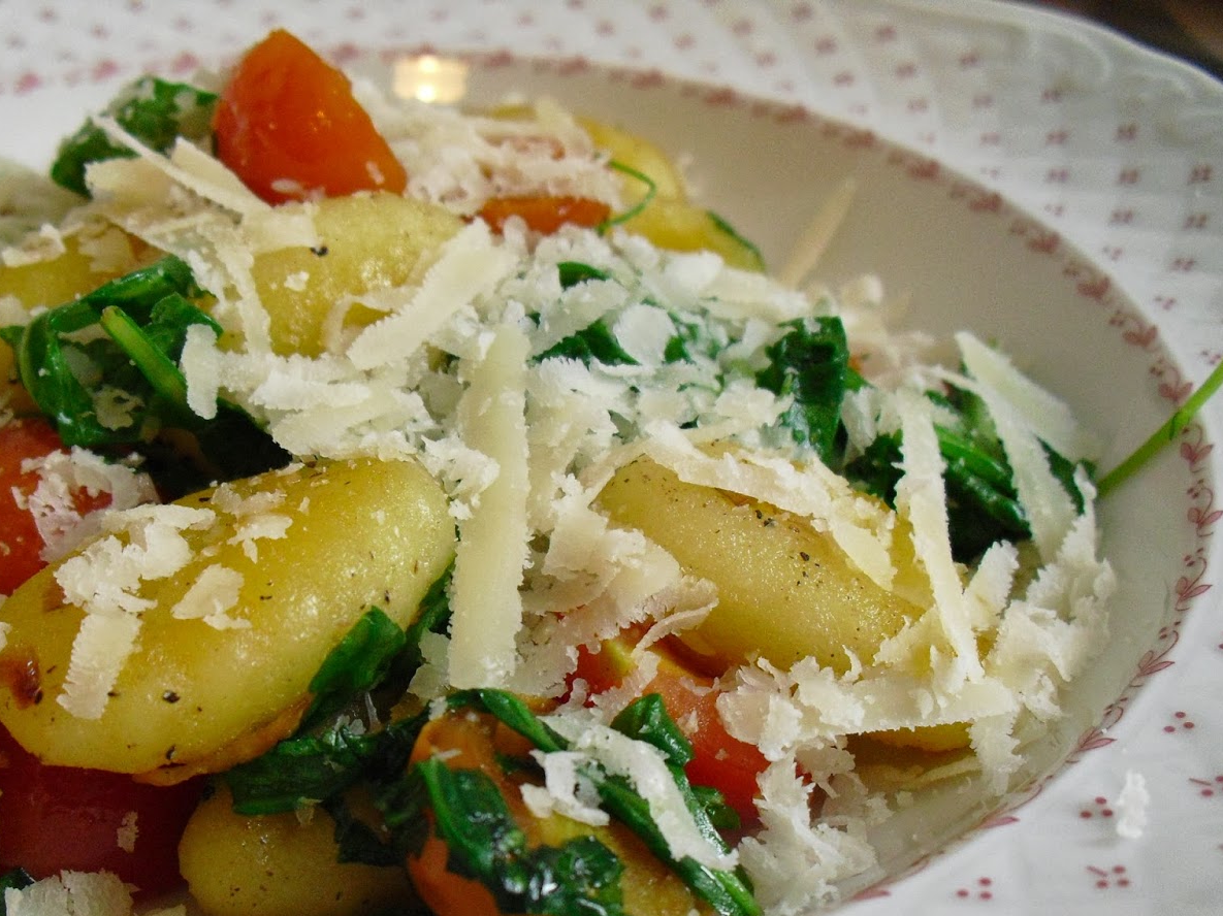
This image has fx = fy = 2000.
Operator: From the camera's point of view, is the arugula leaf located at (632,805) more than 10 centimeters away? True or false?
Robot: true
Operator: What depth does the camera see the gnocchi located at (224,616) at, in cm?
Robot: approximately 14.7 centimeters
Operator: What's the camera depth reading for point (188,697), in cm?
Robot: approximately 14.6 centimeters
